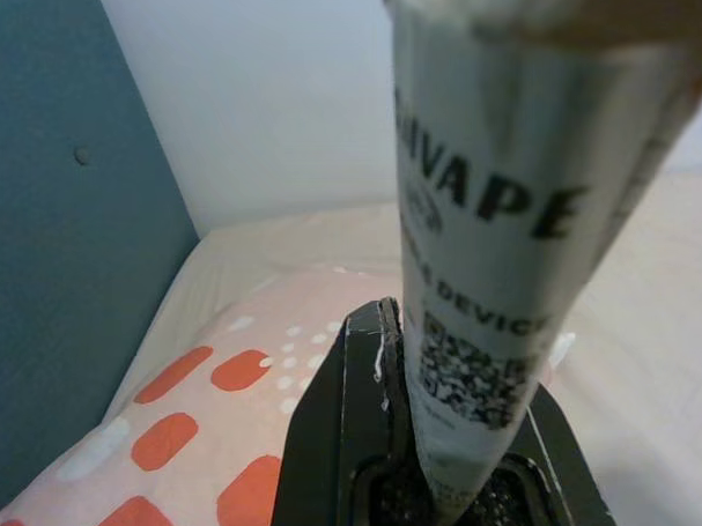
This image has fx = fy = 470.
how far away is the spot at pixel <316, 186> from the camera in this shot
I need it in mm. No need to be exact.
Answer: 905 millimetres
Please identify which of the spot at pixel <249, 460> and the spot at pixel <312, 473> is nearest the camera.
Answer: the spot at pixel <312, 473>
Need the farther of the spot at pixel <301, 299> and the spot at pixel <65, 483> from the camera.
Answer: the spot at pixel <301, 299>
